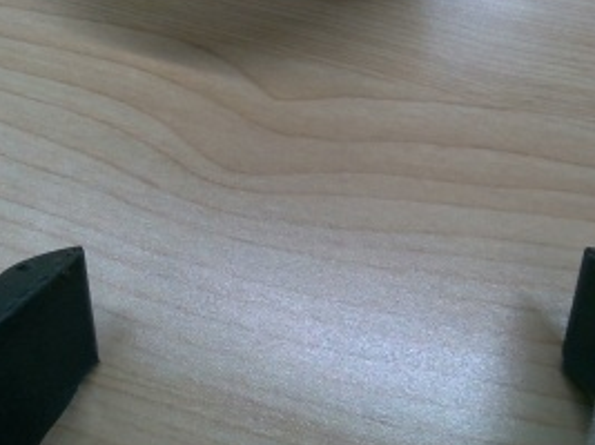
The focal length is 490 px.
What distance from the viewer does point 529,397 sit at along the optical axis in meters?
0.09

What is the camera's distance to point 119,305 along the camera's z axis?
0.331 ft

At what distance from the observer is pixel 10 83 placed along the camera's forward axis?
129mm

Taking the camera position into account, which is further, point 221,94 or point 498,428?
point 221,94

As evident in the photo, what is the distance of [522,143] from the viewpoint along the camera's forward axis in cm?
12.3

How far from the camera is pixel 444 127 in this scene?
0.12 metres

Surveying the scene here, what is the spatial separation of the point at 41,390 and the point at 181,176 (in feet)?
0.20

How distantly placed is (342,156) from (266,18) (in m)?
0.05

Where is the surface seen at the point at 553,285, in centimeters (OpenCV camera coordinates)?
(5.5, 1.4, 10.5)

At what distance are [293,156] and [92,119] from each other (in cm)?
5.3

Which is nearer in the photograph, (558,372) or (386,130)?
(558,372)

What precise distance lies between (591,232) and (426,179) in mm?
39

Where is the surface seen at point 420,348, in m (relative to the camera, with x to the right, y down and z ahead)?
(0.025, 0.026, 0.098)

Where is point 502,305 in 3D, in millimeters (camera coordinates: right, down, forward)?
(43, 18, 103)

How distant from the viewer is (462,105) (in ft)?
0.42

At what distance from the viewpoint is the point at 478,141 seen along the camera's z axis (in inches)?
4.85

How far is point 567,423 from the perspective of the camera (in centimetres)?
9.2

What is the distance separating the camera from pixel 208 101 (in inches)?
5.02

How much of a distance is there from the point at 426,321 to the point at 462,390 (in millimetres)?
15

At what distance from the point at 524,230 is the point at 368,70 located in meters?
0.06
